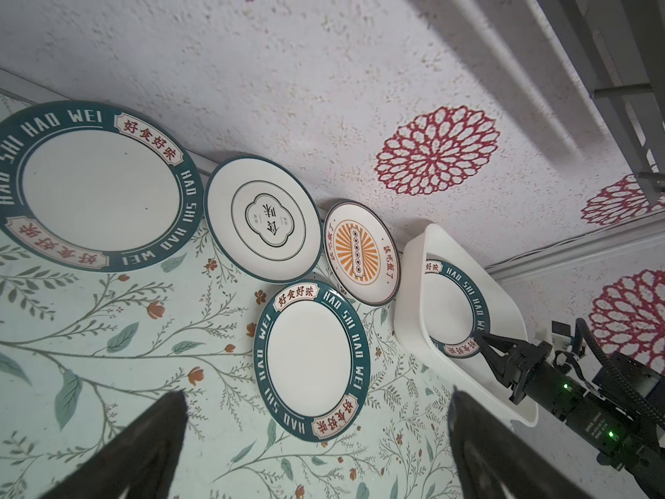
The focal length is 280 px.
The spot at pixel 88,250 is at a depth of 249 mm.
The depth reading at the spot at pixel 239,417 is 290 mm.
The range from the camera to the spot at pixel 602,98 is 223 mm.
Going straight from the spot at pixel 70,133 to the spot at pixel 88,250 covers 122 mm.
